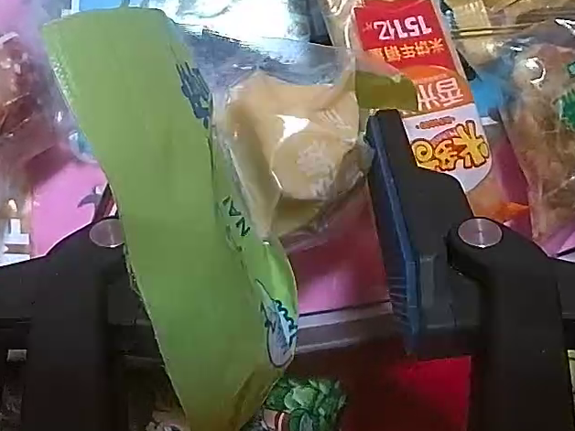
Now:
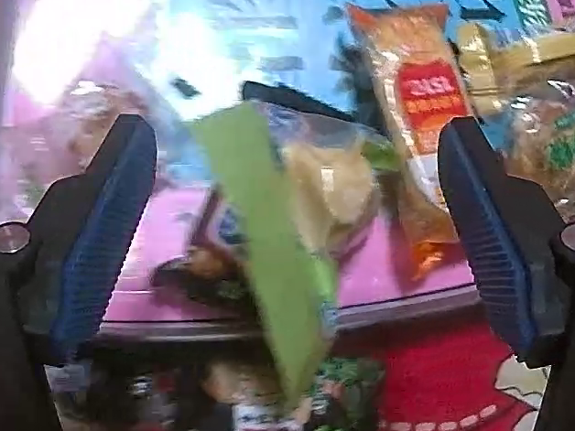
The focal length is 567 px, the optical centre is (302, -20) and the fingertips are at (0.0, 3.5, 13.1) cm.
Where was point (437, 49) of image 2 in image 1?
out of view
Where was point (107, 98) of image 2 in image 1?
out of view
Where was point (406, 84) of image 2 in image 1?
[371, 26]
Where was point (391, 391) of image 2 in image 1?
[357, 419]
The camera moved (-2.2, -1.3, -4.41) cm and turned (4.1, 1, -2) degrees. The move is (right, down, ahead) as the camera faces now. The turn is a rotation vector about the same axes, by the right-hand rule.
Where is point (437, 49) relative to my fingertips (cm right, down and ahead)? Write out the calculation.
Match in image 1: out of view, so can't triangulate
Depth by eye ≈ 20.5 cm
Right of the camera ≈ 5.0 cm
Down from the camera ≈ 2.6 cm
From the fingertips = (right, down, depth) - fingertips = (5.0, 2.6, 20.5) - (0.0, 3.5, 13.1) = (5.0, -0.9, 7.4) cm
Between the fingers? no
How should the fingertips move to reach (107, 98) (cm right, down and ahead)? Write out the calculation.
Match in image 1: out of view, so can't triangulate
Depth by eye ≈ 16.2 cm
Right of the camera ≈ -5.9 cm
Down from the camera ≈ 3.6 cm
From the fingertips = (right, down, depth) - fingertips = (-5.9, 3.6, 16.2) - (0.0, 3.5, 13.1) = (-5.9, 0.1, 3.1) cm
Between the fingers? no
